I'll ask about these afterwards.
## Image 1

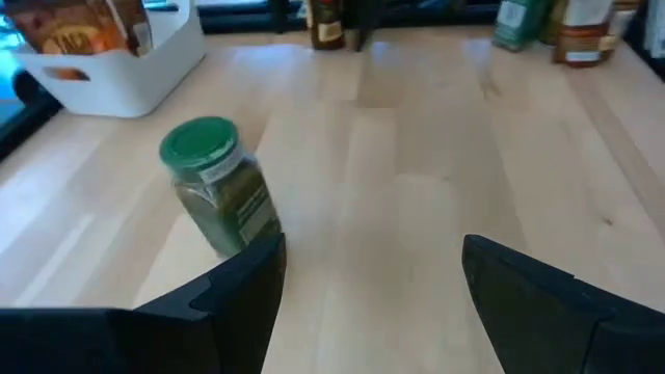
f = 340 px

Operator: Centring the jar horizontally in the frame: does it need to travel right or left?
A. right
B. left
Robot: A. right
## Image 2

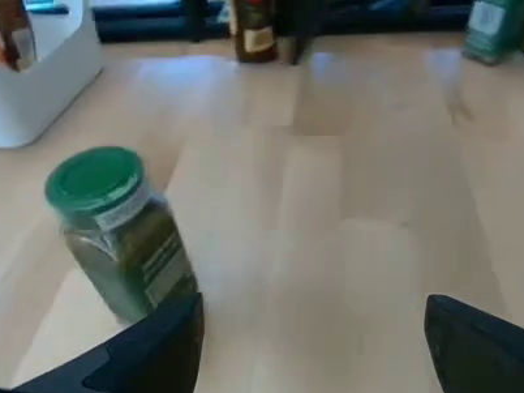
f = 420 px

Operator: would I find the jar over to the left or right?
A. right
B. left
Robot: B. left
